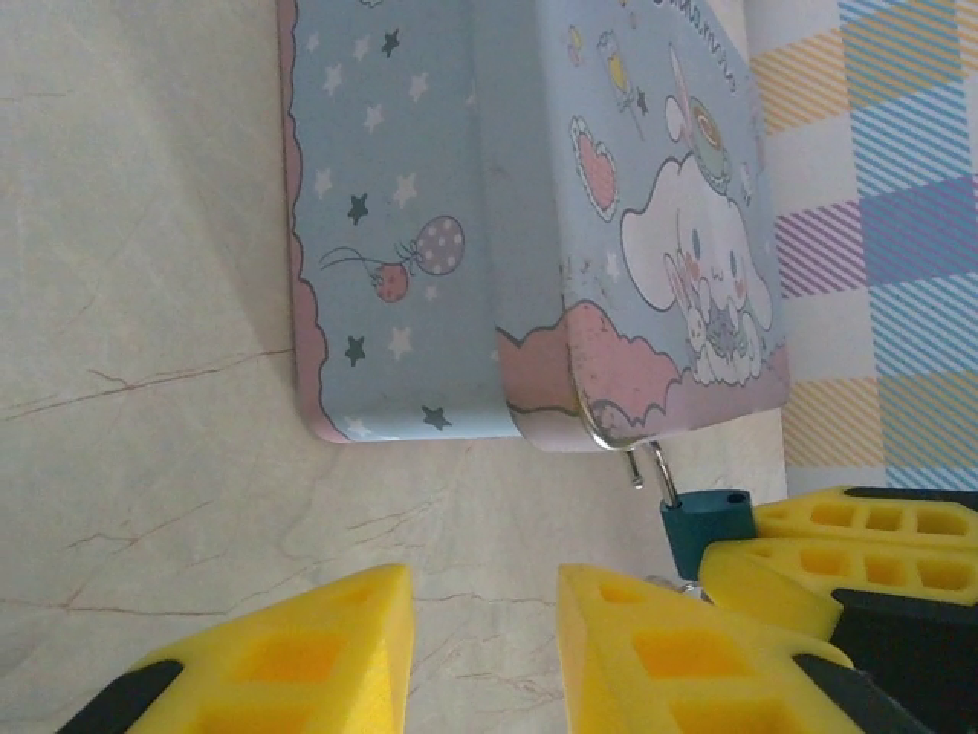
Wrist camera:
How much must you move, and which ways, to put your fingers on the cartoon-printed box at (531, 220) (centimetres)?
right 0.8 centimeters; up 5.0 centimeters; forward 3.6 centimeters
